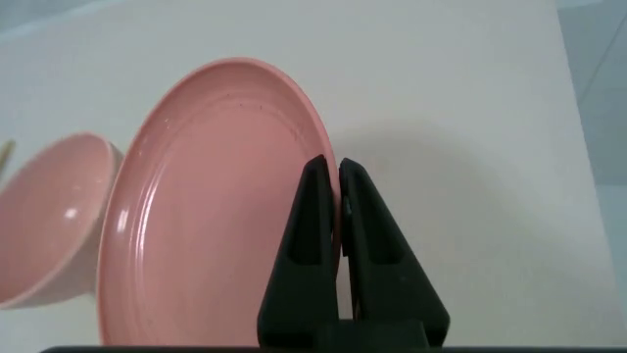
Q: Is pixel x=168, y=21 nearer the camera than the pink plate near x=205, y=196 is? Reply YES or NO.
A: NO.
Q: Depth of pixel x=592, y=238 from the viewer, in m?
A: Approximately 0.168 metres.
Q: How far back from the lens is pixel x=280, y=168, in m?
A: Approximately 0.142 metres.
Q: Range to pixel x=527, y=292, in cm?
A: Approximately 16.8 centimetres.
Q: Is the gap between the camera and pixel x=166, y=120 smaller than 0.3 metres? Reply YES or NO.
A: YES.
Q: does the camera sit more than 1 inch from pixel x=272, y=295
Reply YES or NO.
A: YES.
